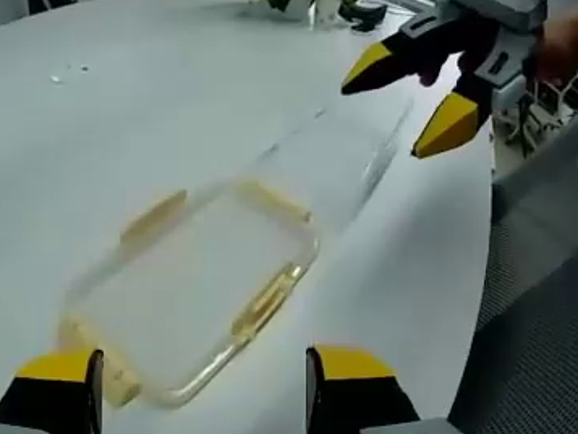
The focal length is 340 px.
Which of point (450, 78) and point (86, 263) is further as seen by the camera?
point (450, 78)

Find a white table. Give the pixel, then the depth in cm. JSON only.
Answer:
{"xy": [4, 154], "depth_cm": 26.9}

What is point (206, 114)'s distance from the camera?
0.386 meters

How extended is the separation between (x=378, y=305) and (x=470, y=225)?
16.8cm

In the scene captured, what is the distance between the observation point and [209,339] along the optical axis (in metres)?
0.201

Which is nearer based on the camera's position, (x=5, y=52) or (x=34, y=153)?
(x=34, y=153)

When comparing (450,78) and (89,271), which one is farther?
(450,78)

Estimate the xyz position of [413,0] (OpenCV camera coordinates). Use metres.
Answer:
(1.581, -2.398, 3.214)

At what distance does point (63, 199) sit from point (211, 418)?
21.6 centimetres

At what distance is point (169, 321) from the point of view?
0.203 meters

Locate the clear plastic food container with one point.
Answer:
[195,289]

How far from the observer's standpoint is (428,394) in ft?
0.657

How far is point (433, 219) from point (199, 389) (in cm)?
26.7

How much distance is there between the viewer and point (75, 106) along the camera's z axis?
356 millimetres

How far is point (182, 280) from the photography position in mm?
226

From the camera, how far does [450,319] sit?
0.247m

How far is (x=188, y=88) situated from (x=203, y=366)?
0.369 m

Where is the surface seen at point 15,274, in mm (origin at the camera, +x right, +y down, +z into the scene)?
(-195, 47, 189)

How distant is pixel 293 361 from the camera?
0.203m
